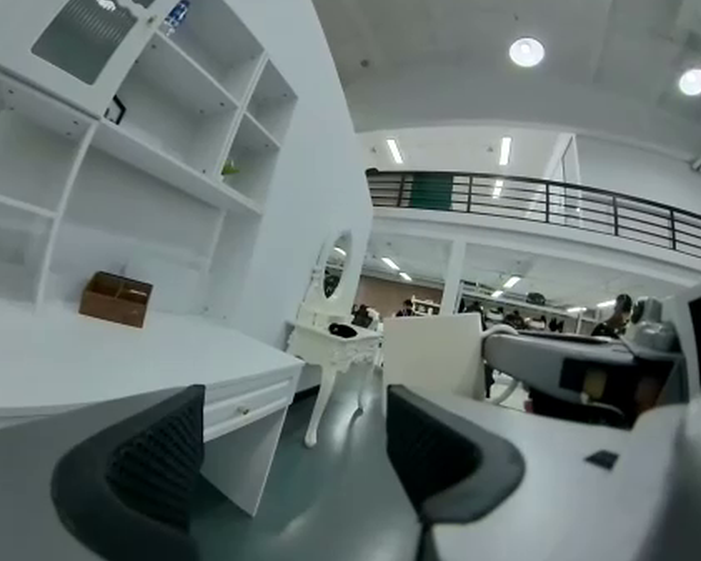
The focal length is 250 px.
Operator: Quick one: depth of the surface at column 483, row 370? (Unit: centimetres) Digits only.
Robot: 18.9
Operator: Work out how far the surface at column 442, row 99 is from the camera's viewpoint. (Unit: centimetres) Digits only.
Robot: 438.7
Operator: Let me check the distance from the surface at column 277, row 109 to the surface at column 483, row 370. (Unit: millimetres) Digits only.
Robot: 1330
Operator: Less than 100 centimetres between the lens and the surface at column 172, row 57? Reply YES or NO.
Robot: YES
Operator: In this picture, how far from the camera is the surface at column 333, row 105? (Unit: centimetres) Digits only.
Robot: 173.6
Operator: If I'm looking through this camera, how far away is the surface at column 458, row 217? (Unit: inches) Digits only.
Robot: 166.7
